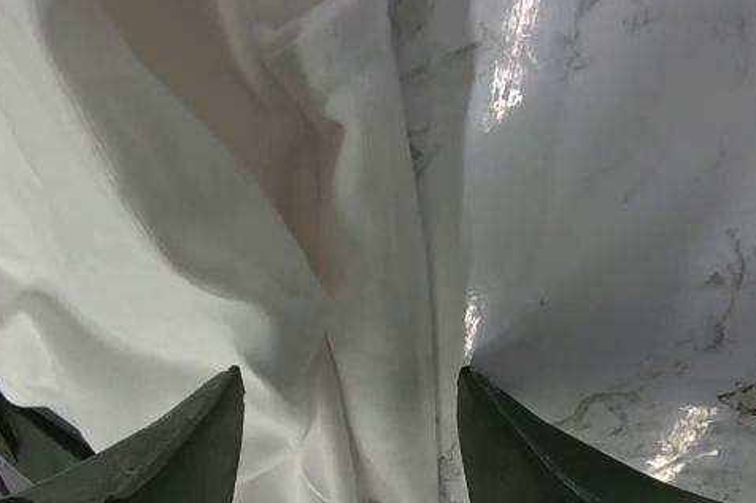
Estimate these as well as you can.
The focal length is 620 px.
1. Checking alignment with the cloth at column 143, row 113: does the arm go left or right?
left
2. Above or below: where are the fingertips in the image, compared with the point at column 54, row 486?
above
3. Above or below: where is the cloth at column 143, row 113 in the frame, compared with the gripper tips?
above
